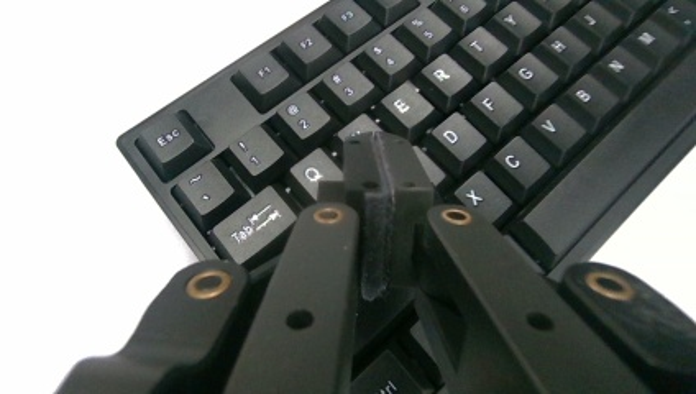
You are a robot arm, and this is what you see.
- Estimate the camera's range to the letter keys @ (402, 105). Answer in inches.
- Close to 4.7 in.
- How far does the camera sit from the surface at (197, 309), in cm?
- About 5.8 cm from the camera.
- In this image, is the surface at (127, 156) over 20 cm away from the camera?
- no
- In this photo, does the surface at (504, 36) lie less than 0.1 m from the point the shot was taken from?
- no
